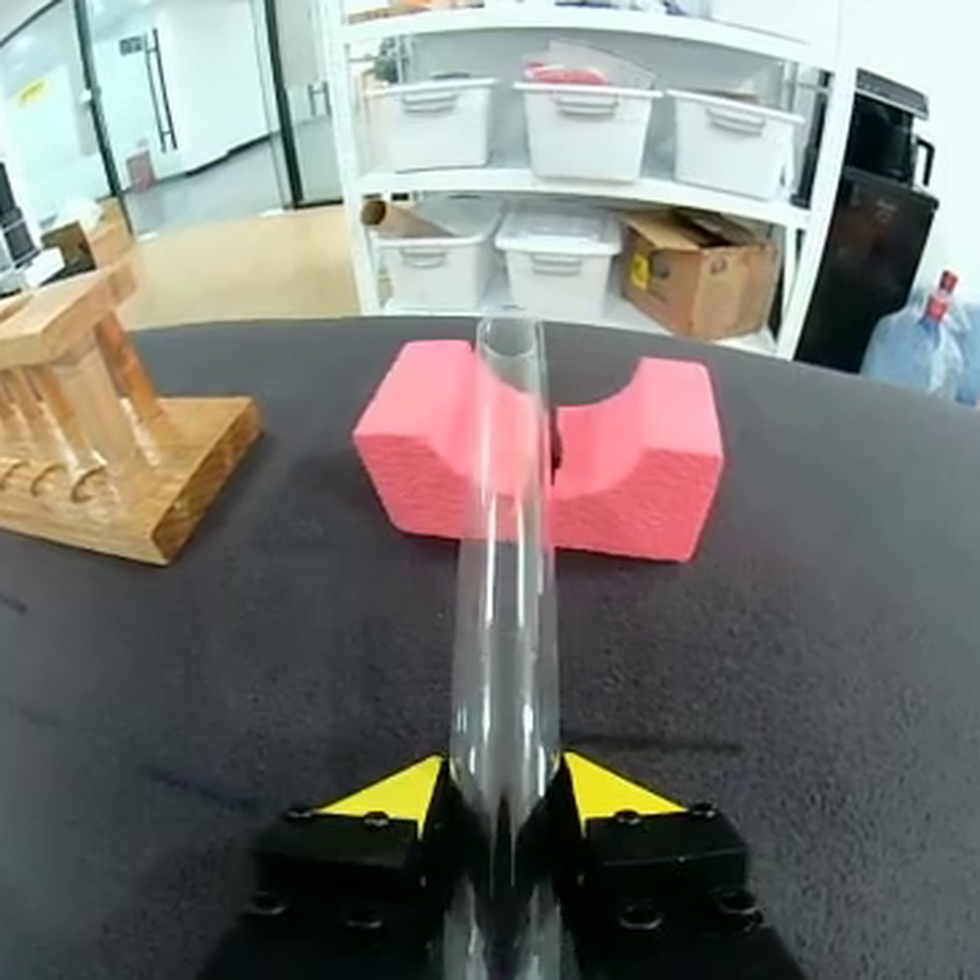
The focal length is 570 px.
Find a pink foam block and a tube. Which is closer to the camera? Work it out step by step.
Pink foam block: at (641, 453), depth ≈ 12.8 cm
Tube: at (504, 751), depth ≈ 10.2 cm
Compare the depths: 10.2 < 12.8
Closer to the camera: tube
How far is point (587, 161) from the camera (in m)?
0.997
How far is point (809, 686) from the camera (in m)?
0.129
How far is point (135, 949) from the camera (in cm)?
8.3
